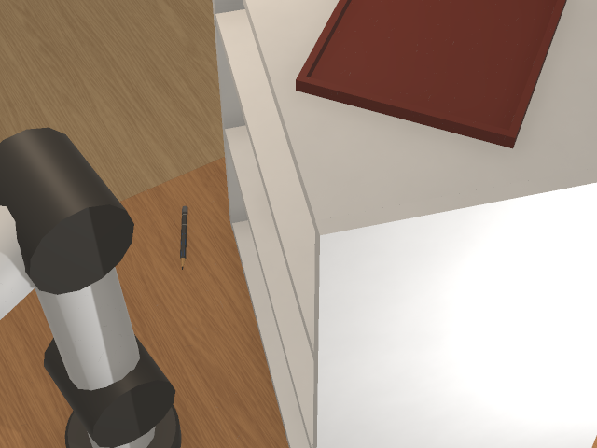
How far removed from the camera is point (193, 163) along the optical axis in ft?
8.332

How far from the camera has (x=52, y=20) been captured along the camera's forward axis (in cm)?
283.4

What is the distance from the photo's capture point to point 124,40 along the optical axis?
2.787 metres

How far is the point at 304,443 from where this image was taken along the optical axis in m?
1.405

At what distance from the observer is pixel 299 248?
111.3 cm

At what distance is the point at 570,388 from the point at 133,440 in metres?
0.485

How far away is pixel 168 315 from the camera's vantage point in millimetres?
1540

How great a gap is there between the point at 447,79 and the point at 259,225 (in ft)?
1.458

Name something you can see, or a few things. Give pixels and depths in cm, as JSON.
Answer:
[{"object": "pencil", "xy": [184, 235], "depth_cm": 161.5}]

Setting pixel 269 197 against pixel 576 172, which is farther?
pixel 269 197

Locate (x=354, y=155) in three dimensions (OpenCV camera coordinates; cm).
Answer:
(4.4, -5.5, 93.3)

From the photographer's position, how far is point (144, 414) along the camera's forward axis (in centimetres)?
128.9

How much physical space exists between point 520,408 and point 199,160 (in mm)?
1471

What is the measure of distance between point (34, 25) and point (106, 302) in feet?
5.989

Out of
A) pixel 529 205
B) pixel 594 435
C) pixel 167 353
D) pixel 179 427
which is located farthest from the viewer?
pixel 167 353

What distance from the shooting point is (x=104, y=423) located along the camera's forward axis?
1251mm

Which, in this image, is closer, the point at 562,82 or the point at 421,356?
the point at 562,82

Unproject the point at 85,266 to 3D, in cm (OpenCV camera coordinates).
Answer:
(-19.2, 3.8, 105.2)
